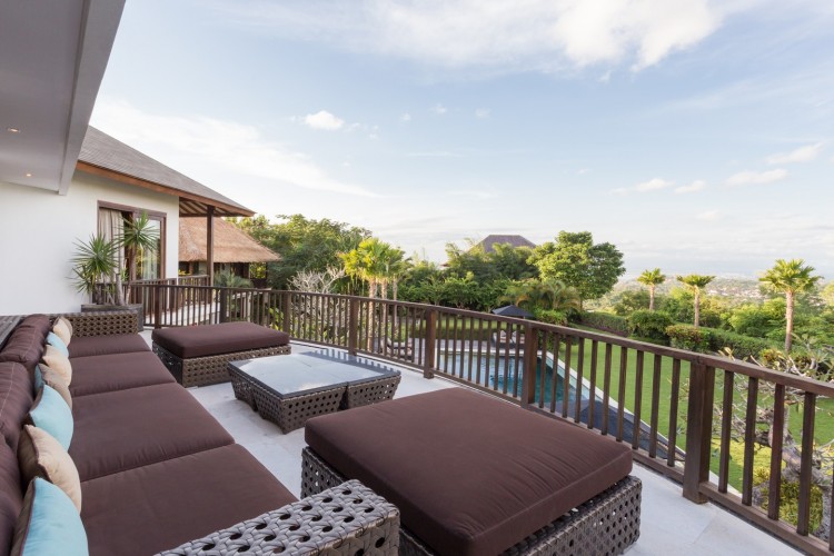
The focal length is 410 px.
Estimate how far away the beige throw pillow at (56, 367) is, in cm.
243.5
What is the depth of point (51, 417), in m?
1.671
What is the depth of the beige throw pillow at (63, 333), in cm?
341.8
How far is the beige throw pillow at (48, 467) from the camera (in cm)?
124.4
